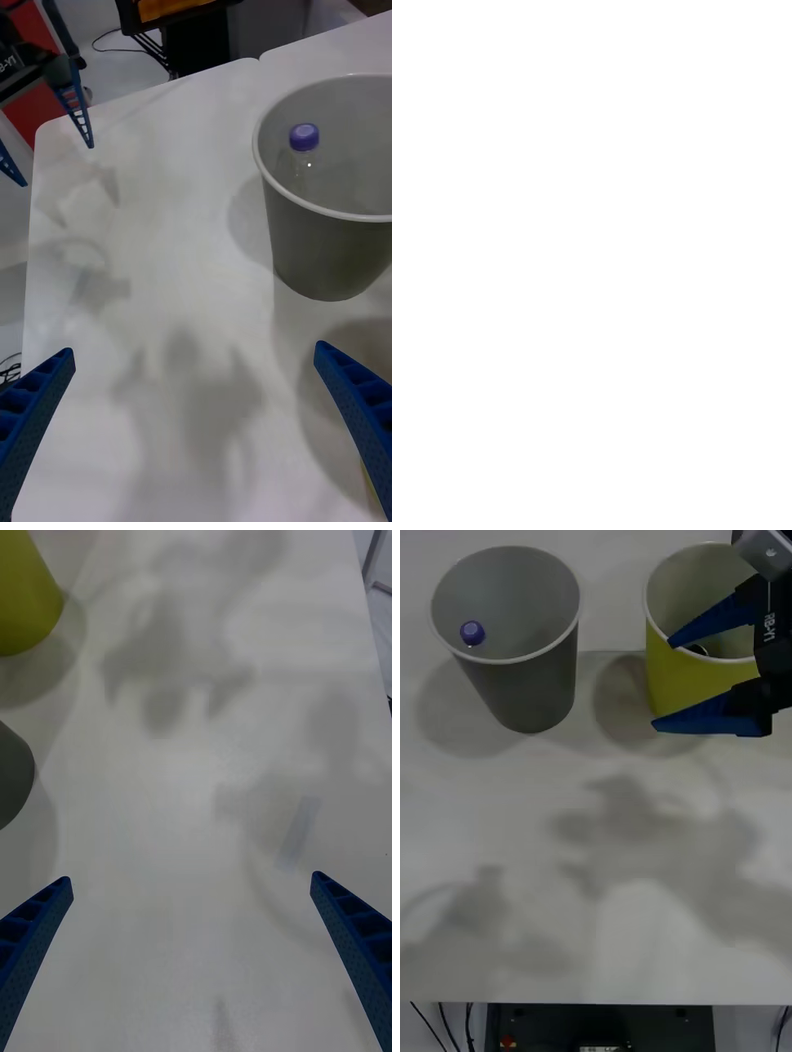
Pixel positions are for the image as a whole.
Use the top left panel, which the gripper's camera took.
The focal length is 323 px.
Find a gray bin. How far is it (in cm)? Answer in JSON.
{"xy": [327, 262], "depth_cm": 34.6}
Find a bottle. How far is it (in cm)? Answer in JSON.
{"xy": [303, 138], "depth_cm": 35.7}
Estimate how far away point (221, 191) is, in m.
0.606
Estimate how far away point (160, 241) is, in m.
0.573
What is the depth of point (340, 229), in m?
0.281
